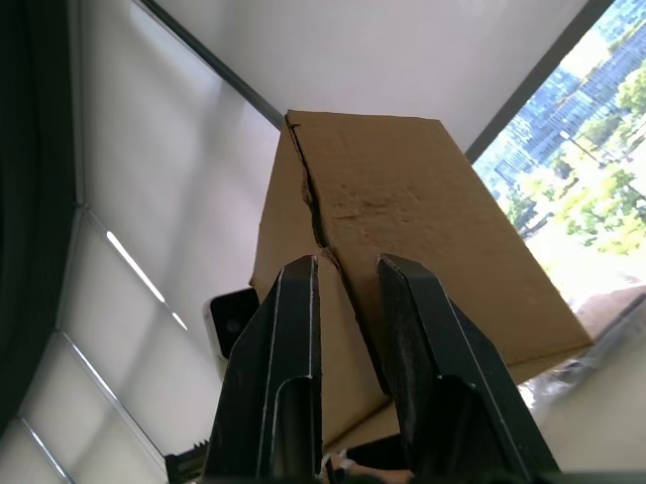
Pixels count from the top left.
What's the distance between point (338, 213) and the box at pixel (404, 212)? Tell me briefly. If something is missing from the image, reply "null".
The direct distance between point (338, 213) and the box at pixel (404, 212) works out to 2.2 cm.
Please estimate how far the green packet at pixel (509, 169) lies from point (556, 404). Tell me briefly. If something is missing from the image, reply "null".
null
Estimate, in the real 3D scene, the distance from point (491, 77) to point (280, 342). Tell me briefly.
The segment joining point (491, 77) and point (280, 342) has a length of 87.7 cm.
